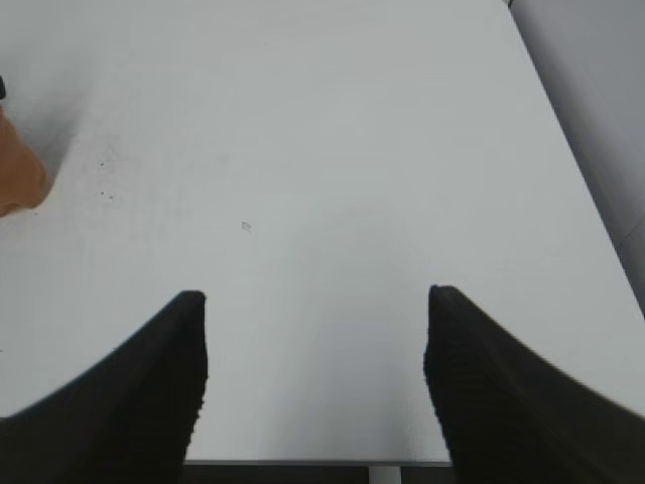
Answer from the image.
**Question:** Check the distance from my fingertips to the bottle seen at (18,176).
**Answer:** Around 14.9 inches to the bottle seen at (18,176).

